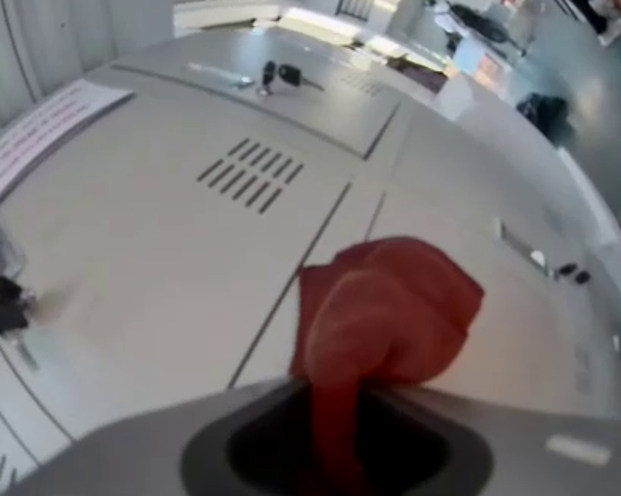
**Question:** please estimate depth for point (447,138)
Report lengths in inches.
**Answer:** 12.3 inches

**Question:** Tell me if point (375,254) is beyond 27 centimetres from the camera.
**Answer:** No

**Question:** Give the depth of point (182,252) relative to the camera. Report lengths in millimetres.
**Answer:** 128 millimetres

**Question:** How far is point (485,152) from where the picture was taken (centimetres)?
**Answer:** 34.7 centimetres

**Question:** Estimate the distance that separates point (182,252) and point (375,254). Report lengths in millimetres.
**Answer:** 110 millimetres

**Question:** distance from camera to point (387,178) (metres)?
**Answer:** 0.209 metres

